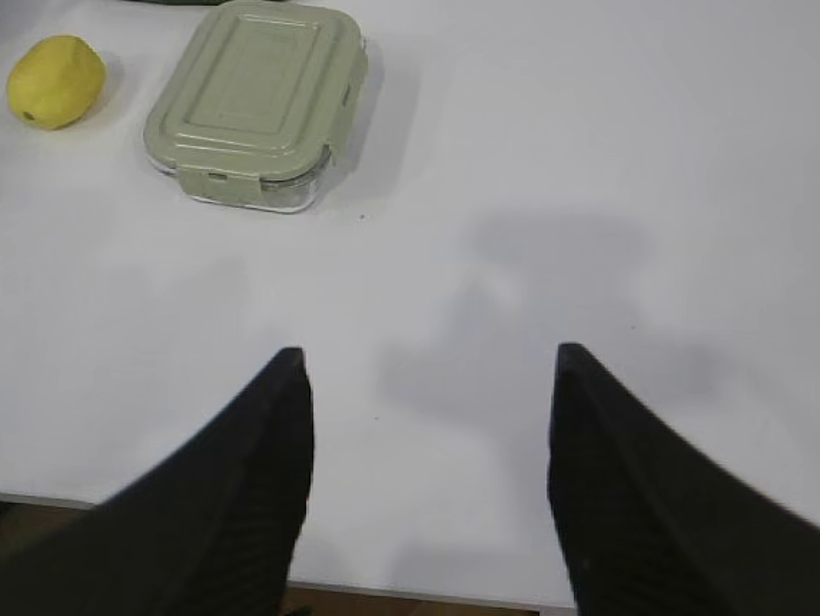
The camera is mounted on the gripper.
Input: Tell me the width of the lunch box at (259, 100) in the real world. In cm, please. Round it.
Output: roughly 11cm
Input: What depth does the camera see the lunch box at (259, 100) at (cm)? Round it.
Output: roughly 40cm
